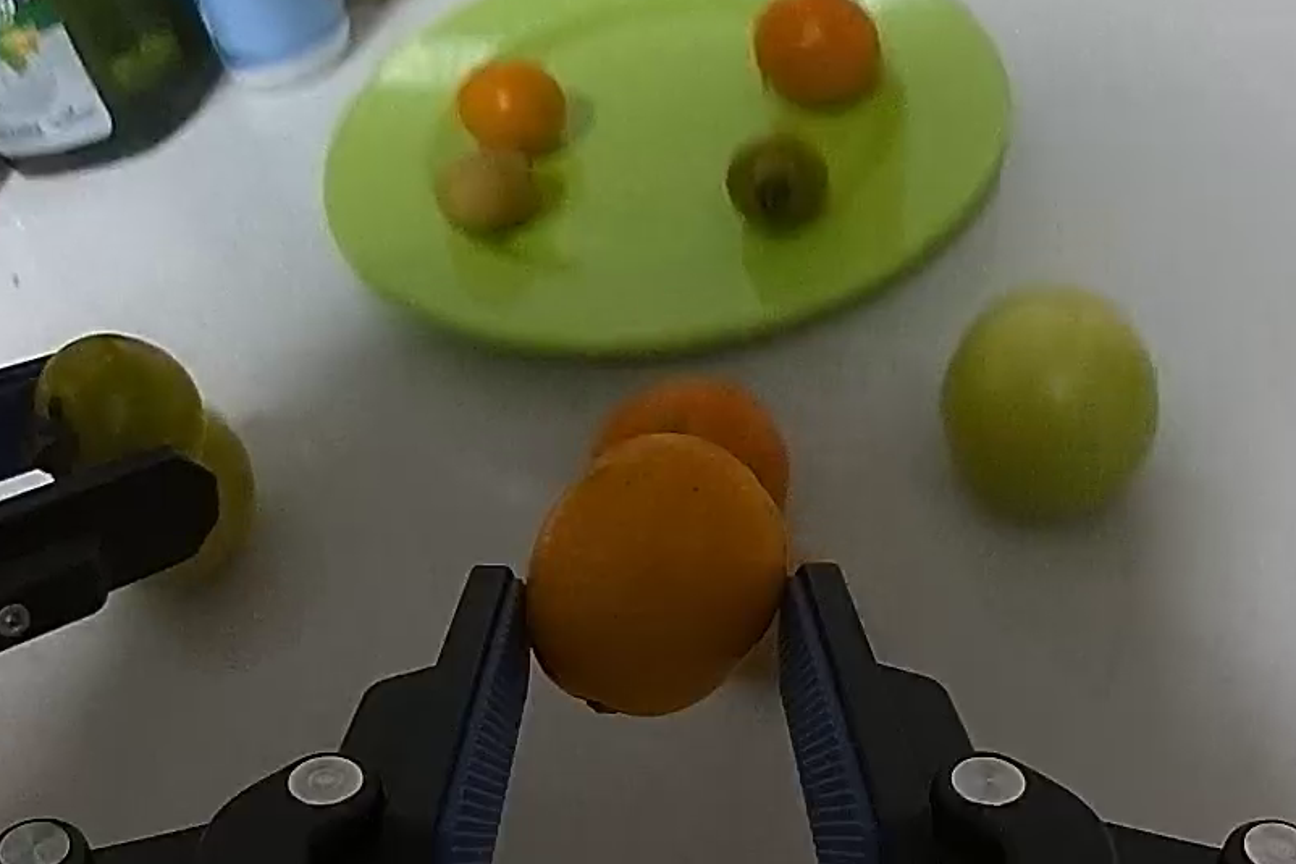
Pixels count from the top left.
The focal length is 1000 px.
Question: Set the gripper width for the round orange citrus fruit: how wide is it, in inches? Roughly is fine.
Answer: 1

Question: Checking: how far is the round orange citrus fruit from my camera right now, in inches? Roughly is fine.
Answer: 4

